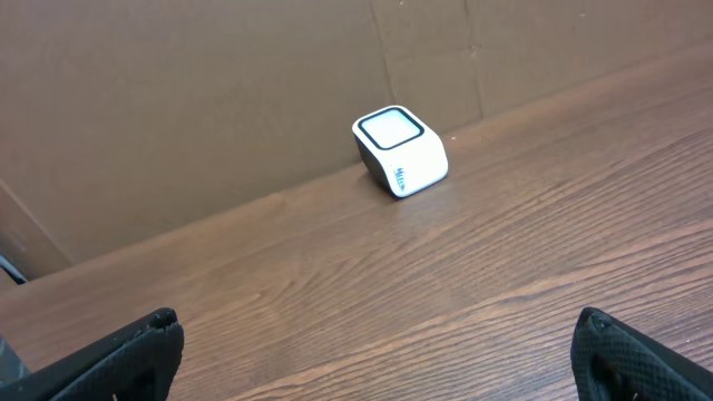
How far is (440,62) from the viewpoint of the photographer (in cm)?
58.9

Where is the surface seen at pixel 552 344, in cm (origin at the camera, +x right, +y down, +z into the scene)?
(5.0, 3.7, 9.2)

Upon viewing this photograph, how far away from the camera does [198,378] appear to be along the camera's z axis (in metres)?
0.324

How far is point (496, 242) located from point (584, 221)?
85 mm

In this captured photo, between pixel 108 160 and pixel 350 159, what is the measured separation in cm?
39.7

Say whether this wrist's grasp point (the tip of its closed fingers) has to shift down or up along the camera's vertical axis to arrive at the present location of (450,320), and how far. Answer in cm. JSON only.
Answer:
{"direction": "down", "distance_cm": 6.4}

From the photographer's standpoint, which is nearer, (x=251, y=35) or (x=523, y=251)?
(x=523, y=251)

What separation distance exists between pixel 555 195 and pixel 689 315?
0.174 meters

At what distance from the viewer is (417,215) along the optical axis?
0.443 metres

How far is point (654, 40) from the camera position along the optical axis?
62.9 cm

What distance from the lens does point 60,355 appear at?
41.2 centimetres

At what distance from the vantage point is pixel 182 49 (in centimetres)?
52.4

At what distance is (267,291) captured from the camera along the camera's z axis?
1.317 feet

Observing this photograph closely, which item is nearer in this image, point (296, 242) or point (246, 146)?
point (296, 242)

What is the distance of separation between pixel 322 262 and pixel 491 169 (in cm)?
25.4

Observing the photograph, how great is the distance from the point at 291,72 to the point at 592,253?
0.465 meters

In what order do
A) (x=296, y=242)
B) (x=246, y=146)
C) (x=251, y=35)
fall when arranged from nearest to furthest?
(x=296, y=242)
(x=251, y=35)
(x=246, y=146)

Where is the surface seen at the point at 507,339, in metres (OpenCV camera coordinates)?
(0.112, 0.103, 0.270)

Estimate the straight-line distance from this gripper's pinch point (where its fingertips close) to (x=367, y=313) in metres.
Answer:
0.246

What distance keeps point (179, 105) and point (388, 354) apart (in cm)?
48.8

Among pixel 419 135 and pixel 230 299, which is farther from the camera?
pixel 419 135

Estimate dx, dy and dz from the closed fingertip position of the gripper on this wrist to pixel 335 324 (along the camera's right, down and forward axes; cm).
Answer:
(-1.9, 7.9, 23.5)

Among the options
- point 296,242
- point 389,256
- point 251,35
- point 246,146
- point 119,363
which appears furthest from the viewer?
point 246,146

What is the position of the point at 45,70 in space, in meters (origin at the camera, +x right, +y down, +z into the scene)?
(-0.446, -0.187, 0.511)

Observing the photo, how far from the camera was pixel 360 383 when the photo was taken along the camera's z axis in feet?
0.897

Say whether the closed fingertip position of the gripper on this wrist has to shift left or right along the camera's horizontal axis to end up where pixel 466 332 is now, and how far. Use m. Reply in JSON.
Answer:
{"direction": "right", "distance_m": 0.087}

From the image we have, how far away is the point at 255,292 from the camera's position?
0.406 metres
